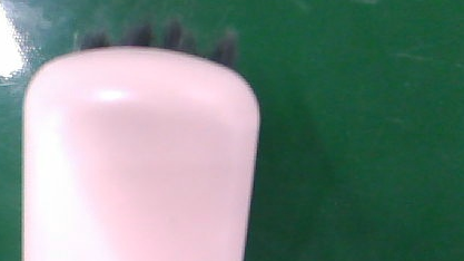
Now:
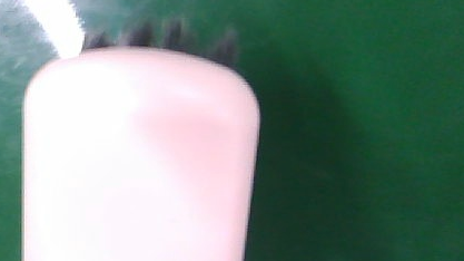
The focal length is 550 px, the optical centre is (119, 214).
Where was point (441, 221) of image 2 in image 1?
[305, 245]
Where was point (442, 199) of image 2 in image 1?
[307, 226]
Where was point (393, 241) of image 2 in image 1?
[265, 260]
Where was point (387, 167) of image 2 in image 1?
[264, 194]
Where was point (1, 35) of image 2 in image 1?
out of view
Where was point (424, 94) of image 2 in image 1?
[298, 133]
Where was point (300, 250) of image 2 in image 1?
hidden
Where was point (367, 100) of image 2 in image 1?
hidden
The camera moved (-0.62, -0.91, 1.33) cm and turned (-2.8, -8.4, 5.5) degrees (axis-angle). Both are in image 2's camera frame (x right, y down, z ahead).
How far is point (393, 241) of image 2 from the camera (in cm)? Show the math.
Match in image 1: (265, 260)
Lens distortion: small
Without the rotation = (265, 260) rotated by (2.8, 8.4, -5.5) degrees = (358, 216)
Disparity in x = 358 - 393 = -35 px
Pixels from centre = 358 - 119 = 239 px
Depth = (focal length · move right - pixels from centre · move ahead) / disparity = (550 · (-0.62) - 239 · 1.33) / (-35) = (-341 - 317.87) / (-35) = -658.87 / (-35) = 18.8 cm
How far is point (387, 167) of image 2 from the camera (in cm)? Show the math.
Match in image 1: (264, 194)
Lens distortion: small
Without the rotation = (264, 194) rotated by (2.8, 8.4, -5.5) degrees = (351, 147)
Disparity in x = 351 - 387 = -36 px
Pixels from centre = 351 - 119 = 232 px
Depth = (focal length · move right - pixels from centre · move ahead) / disparity = (550 · (-0.62) - 232 · 1.33) / (-36) = (-341 - 308.56) / (-36) = -649.56 / (-36) = 18.0 cm
